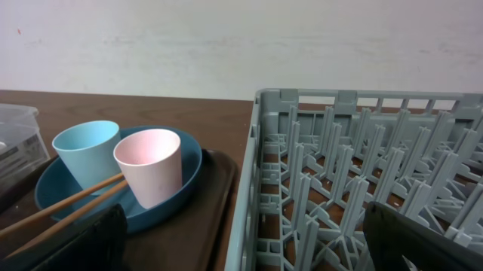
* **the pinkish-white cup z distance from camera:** 312 millimetres.
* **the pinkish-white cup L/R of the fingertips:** Left.
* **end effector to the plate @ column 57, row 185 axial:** 180 millimetres.
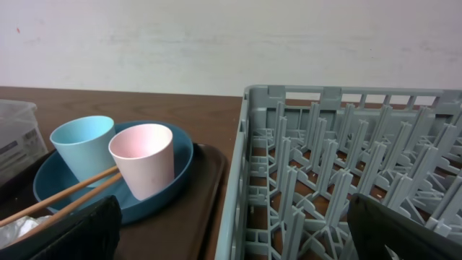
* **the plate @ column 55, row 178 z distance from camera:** 309 millimetres.
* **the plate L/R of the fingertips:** Left.
